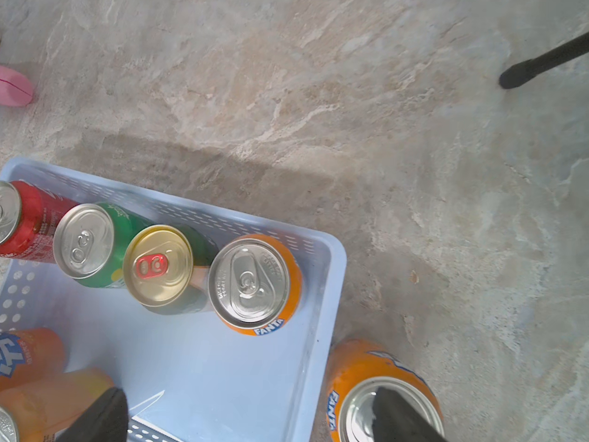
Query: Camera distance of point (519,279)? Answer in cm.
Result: 30.0
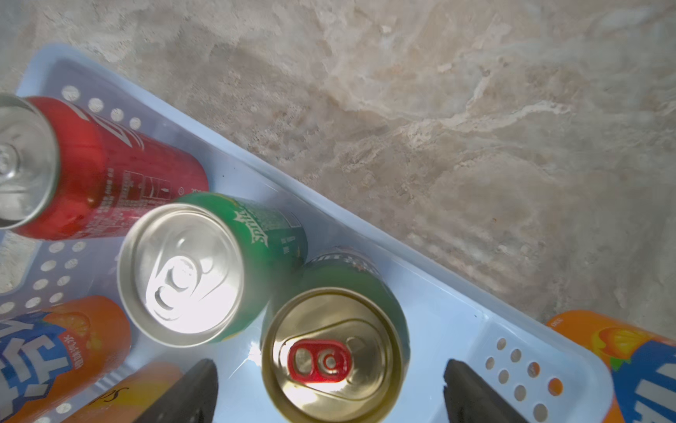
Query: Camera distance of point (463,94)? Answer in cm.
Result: 21.3
